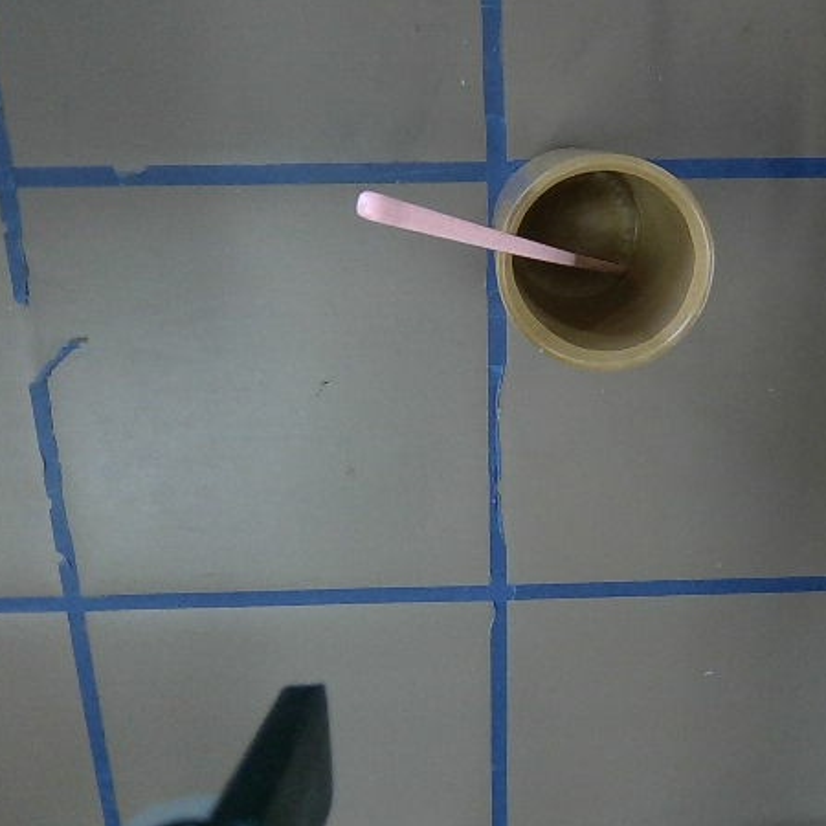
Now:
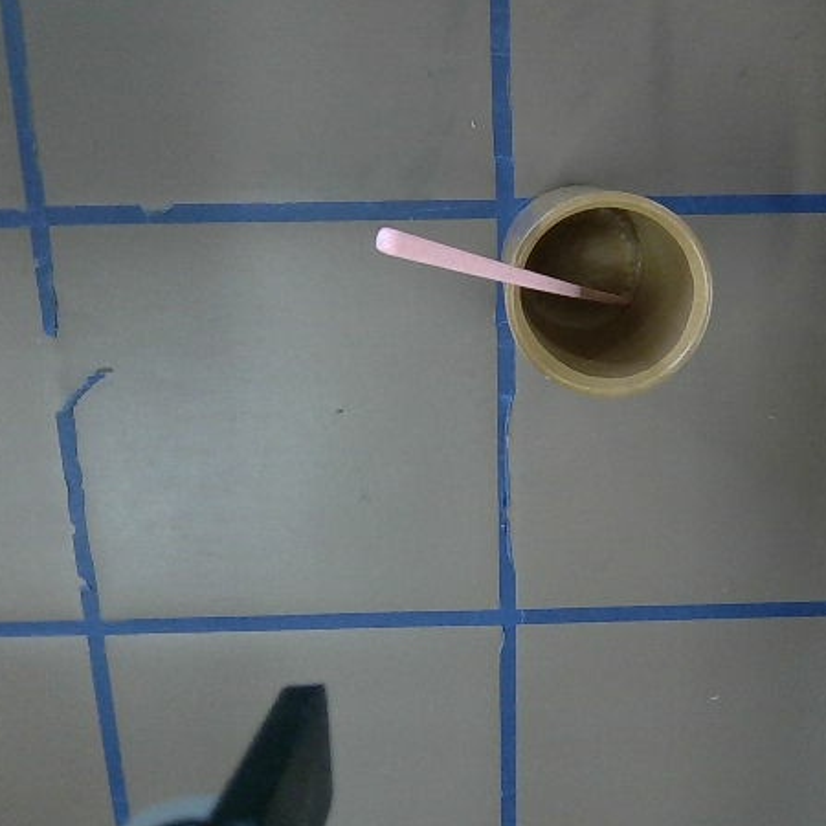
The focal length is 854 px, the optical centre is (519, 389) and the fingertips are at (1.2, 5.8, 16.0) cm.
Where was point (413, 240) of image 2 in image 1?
[397, 205]
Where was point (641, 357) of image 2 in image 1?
[639, 328]
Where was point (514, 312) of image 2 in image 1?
[506, 281]
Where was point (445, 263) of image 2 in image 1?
[431, 229]
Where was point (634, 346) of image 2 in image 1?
[631, 316]
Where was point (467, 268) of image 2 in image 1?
[455, 235]
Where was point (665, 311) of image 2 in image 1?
[664, 280]
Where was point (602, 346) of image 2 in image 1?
[598, 316]
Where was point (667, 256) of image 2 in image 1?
[666, 222]
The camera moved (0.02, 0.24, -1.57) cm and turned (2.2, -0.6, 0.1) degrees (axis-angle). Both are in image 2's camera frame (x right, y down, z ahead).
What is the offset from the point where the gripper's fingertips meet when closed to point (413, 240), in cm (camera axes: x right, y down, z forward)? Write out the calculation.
Match in image 1: (397, 205)
Lens distortion: small
Corrected for the turn = (397, 205) rotated by (-2.2, 0.6, -0.1) degrees = (407, 239)
Disparity in x = 407 - 413 = -6 px, too small to triangulate
Depth ≈ 25.2 cm
Right of the camera = (x - centre x) × depth / focal length = (413 - 519) × 25.2 / 854 = -3.1 cm
Down from the camera = (y - centre y) × depth / focal length = (240 - 389) × 25.2 / 854 = -4.4 cm
Offset = (right, down, depth) - fingertips = (-3.1, -4.4, 25.2) - (1.2, 5.8, 16.0) = (-4.3, -10.2, 9.2) cm
Would the fingertips close on that exact spot? no
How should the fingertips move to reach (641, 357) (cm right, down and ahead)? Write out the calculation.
Match in image 1: (639, 328)
Lens distortion: small
Corrected for the turn = (639, 328) rotated by (-2.2, 0.6, -0.1) degrees = (648, 361)
Disparity in x = 648 - 641 = 7 px, too small to triangulate
Depth ≈ 36.7 cm
Right of the camera = (x - centre x) × depth / focal length = (641 - 519) × 36.7 / 854 = 5.2 cm
Down from the camera = (y - centre y) × depth / focal length = (357 - 389) × 36.7 / 854 = -1.4 cm
Offset = (right, down, depth) - fingertips = (5.2, -1.4, 36.7) - (1.2, 5.8, 16.0) = (4.0, -7.2, 20.7) cm
Would the fingertips close on that exact spot? no
